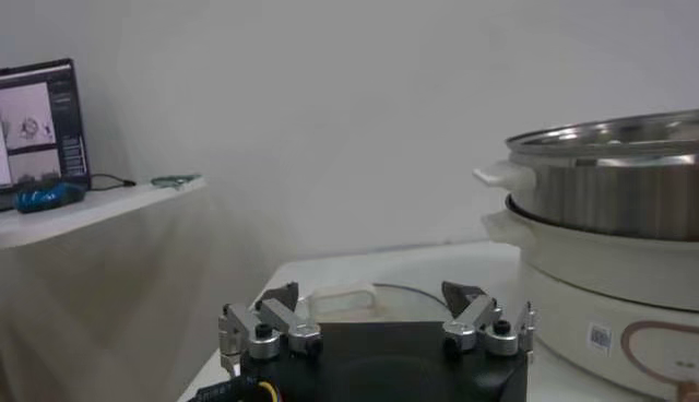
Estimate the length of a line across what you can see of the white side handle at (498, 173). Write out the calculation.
True size ≈ 6.6 cm
Edge pixels: (477, 168), (536, 183)
Apparent size = √((536 - 477)² + (183 - 168)²) = 61 px
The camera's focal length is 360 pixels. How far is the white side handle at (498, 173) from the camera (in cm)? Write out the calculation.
Distance = focal length × true size / apparent size = 360 × 6.6 / 61 = 39.0 cm
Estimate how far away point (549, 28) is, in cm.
63.0
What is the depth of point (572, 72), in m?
0.641
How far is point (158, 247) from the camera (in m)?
0.823
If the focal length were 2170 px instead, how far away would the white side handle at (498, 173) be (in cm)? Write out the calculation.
Distance = focal length × true size / apparent size = 2170 × 6.6 / 61 = 234.8 cm
